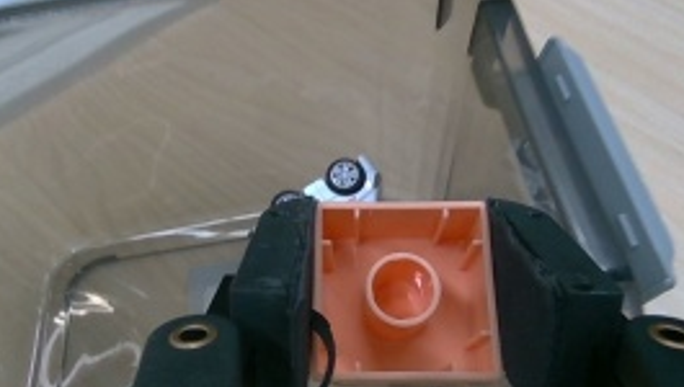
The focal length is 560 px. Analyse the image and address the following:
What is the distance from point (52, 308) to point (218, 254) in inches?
3.32

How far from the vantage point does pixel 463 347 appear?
92 mm

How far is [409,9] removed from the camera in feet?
0.655

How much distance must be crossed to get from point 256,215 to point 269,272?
8.62 inches

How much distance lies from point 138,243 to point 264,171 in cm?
7.6

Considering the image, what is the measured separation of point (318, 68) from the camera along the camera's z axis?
0.750 ft

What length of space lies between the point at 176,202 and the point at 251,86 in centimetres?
9.5

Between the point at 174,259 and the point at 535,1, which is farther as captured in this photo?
the point at 535,1

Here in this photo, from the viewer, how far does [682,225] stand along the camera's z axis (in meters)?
0.266

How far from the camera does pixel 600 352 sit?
0.069 m

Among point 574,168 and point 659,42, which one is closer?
point 574,168

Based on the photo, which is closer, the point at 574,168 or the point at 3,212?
the point at 574,168

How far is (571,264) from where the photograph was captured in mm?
75

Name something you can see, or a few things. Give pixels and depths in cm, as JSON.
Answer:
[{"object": "orange block", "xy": [403, 290], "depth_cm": 9.6}]

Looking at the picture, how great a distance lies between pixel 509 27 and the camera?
0.554ft

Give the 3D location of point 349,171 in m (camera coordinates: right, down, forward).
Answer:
(0.003, -0.009, 0.242)

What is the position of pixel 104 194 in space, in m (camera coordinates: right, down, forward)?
(-0.118, 0.001, 0.282)

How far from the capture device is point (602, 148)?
162 millimetres
